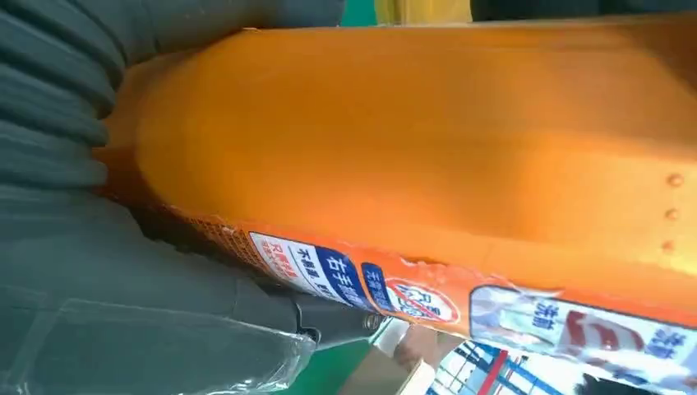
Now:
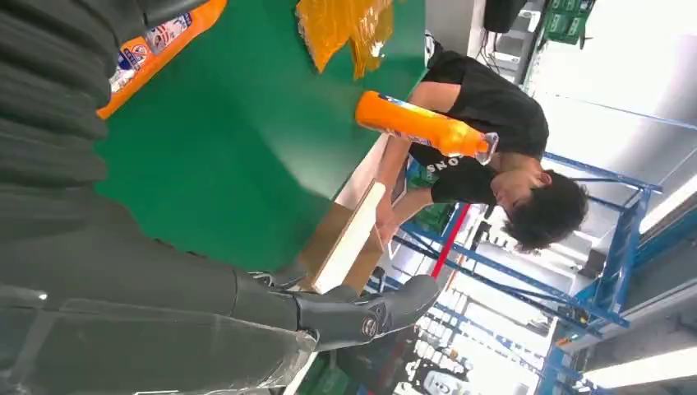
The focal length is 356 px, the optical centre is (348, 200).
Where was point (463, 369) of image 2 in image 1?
out of view
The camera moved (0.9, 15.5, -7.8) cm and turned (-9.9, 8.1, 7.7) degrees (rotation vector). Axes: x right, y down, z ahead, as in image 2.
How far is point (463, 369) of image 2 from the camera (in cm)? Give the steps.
Same point in image 1: out of view, so can't triangulate
Depth by eye ~ 266.0 cm
